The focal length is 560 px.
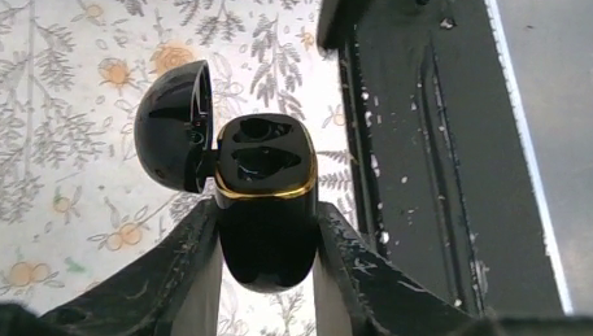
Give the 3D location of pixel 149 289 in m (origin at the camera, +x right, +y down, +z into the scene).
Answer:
(-0.023, 0.019, 0.087)

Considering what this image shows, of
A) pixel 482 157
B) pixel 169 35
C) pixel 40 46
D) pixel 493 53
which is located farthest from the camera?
pixel 493 53

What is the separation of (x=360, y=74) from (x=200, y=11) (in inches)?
4.76

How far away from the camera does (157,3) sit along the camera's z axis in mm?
374

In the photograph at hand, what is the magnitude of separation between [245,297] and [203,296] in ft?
0.741

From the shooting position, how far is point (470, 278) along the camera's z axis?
0.367 metres

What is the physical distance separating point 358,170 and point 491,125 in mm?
112

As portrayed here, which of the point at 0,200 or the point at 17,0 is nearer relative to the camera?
the point at 0,200

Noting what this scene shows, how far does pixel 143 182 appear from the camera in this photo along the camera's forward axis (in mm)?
331

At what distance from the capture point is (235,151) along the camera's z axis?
0.126m

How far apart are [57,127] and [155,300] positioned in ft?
0.910

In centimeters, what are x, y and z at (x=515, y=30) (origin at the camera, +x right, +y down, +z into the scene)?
(17.6, -11.1, 45.1)

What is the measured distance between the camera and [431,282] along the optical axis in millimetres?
360

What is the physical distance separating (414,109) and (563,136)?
0.400 ft

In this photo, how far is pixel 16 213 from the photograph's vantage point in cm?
30.5

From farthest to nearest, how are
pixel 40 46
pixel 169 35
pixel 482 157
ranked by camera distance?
1. pixel 482 157
2. pixel 169 35
3. pixel 40 46

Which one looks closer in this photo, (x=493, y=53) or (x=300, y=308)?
(x=300, y=308)

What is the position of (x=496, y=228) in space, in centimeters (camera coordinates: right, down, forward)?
(13.4, 4.1, 38.2)

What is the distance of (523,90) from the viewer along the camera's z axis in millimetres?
432

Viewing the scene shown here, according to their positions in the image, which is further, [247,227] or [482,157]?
[482,157]

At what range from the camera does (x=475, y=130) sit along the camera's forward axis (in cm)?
40.6

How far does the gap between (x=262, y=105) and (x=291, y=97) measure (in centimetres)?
2.1

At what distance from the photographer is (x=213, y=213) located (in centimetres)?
13.2
